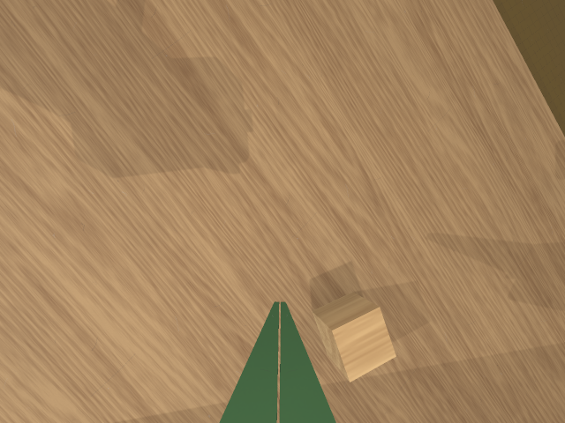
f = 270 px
What's farther from the viewpoint: the point at (360, 404) or the block at (354, 335)?
point at (360, 404)

What distance is the point at (169, 246) from the camera at, in cm? Digits only.
19.7

Which has the larger depth value, the point at (41, 245) or the point at (516, 31)?
point at (516, 31)

The point at (234, 139) further away than the point at (408, 192)?
No.

Tell me if the point at (164, 10) is beyond 9cm from the camera.
Yes.

Estimate the true distance between the block at (354, 335) and the point at (408, 192). [cm] Digits only.
13.4

